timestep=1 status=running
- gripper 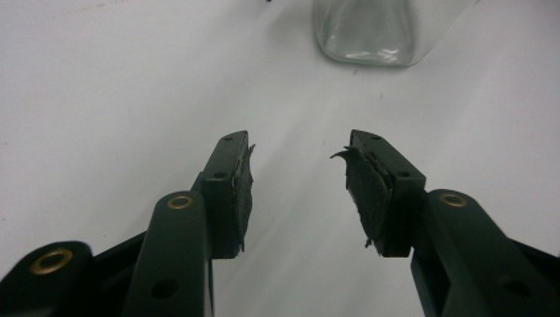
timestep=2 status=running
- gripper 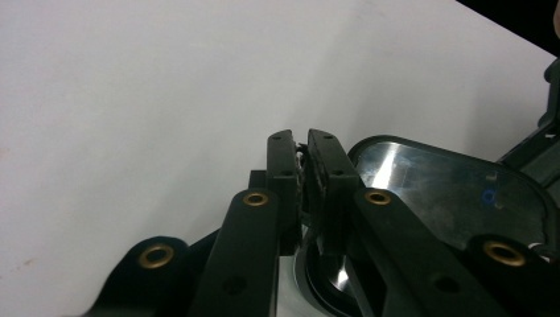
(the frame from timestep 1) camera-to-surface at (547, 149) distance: 18.4cm.
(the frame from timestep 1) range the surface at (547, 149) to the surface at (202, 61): 22.7cm.
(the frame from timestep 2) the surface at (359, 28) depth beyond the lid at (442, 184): 19.8cm.
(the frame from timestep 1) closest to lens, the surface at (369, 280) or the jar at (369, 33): The surface at (369, 280).
